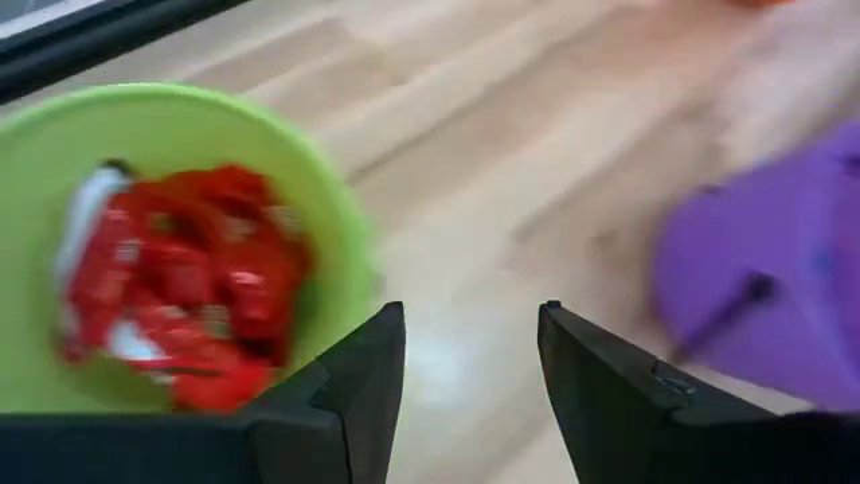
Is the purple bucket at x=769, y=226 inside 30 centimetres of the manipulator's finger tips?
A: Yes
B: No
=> A: Yes
